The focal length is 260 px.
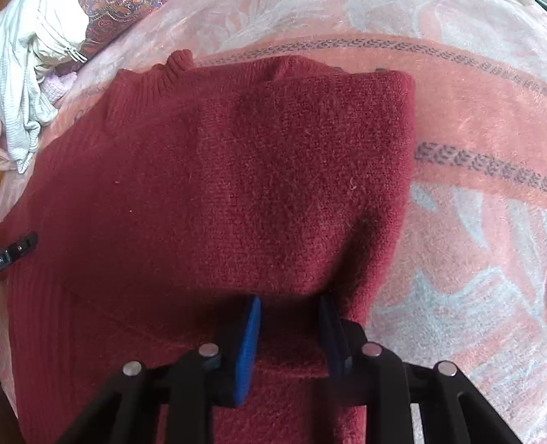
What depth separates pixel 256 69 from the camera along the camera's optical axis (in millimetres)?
149

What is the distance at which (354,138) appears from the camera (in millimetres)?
114

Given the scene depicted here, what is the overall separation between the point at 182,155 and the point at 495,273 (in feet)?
0.633

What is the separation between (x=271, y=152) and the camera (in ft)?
0.417

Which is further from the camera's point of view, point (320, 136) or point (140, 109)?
point (140, 109)

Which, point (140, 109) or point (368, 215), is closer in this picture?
point (368, 215)

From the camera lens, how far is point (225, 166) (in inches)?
5.33

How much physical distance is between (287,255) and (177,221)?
6.7 centimetres

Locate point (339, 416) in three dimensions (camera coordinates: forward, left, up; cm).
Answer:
(8.8, -2.9, -8.9)

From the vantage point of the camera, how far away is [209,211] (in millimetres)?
132

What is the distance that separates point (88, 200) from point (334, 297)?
0.665ft

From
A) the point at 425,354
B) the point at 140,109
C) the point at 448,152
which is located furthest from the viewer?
the point at 140,109

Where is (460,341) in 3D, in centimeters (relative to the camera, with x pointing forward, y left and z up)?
(9.1, -9.3, -5.8)

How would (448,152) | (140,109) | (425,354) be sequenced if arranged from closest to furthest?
(425,354) < (448,152) < (140,109)

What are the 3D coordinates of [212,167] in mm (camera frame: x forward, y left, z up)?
(137, 34, 31)

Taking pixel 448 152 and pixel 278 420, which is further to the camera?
pixel 448 152

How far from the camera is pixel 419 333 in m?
0.099

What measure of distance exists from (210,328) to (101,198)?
0.134 meters

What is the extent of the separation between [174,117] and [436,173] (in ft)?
0.561

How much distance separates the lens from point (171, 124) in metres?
0.160

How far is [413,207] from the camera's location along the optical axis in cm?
11.6

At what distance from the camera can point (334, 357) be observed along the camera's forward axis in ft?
0.251

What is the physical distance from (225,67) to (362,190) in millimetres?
137
